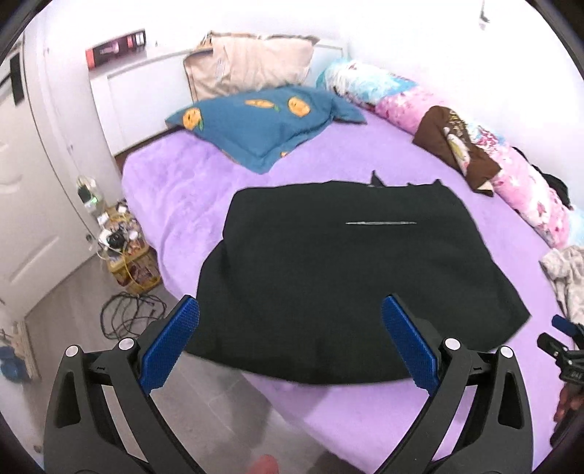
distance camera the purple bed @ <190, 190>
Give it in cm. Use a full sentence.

From where the picture was taken, the purple bed @ <190, 190> is about 51.2 cm away.

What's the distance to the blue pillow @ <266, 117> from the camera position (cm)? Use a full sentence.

From the lens, the blue pillow @ <266, 117> is about 64.7 cm away.

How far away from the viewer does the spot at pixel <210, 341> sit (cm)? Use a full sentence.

The spot at pixel <210, 341> sits 23.7 cm from the camera.

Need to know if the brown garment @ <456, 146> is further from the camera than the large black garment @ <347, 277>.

Yes.

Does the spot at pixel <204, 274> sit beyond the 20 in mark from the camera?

No.

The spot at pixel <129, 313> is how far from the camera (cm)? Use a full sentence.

The estimated depth of the spot at pixel <129, 313> from the camera is 70.9 cm.

